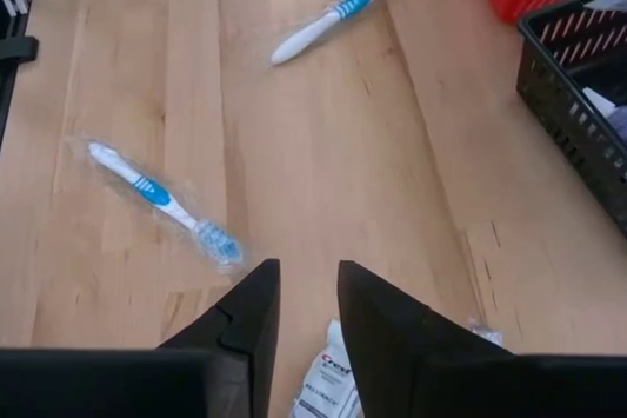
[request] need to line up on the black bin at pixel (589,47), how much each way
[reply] 0.179 metres right, then 0.066 metres up
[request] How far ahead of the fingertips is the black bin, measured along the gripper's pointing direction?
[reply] approx. 0.156 metres
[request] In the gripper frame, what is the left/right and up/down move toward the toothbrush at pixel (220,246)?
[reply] 0.049 metres left, then 0.053 metres down
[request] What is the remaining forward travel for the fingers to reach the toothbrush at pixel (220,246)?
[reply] approx. 0.125 metres
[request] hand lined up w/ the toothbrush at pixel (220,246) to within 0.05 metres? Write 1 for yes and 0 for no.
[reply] 0
